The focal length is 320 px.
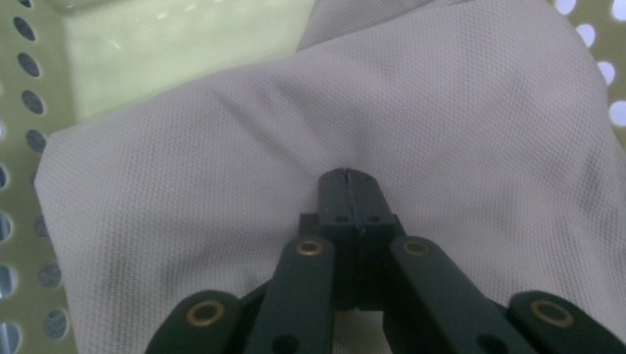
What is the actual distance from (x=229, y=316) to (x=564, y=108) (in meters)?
0.112

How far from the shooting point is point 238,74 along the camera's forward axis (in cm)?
9.8

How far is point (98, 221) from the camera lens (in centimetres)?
8.2

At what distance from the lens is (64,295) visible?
0.298ft

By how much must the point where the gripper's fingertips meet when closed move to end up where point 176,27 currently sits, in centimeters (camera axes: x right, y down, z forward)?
(-6.9, -7.2, 2.4)

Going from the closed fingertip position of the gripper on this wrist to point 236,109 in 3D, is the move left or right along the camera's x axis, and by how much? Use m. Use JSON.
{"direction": "left", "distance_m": 0.033}

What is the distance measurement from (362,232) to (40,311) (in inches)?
3.77

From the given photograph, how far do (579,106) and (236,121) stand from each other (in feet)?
0.348

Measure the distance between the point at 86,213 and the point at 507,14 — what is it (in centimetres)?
13.3

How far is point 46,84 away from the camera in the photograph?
119 millimetres

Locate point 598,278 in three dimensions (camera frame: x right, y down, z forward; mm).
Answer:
(86, 30, 95)

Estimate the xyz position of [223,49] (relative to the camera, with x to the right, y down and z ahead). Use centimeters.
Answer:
(-3.8, -5.5, 13.6)

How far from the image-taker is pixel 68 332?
0.087 metres

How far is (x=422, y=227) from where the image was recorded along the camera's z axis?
3.88 inches

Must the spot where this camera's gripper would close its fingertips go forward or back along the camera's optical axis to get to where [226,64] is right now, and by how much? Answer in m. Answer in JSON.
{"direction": "forward", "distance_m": 0.022}

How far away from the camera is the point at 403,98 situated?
3.79 inches

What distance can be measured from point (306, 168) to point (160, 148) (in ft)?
0.139

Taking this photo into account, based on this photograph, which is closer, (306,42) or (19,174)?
(19,174)

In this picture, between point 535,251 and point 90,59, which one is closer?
point 535,251

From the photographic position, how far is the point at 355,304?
7.9 centimetres

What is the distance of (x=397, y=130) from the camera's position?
0.097 meters

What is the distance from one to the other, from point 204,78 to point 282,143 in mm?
31

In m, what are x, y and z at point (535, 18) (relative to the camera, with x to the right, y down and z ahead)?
(0.070, -0.050, 0.101)

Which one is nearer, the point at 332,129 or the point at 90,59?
the point at 332,129

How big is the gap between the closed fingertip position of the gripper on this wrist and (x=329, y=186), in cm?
2.2
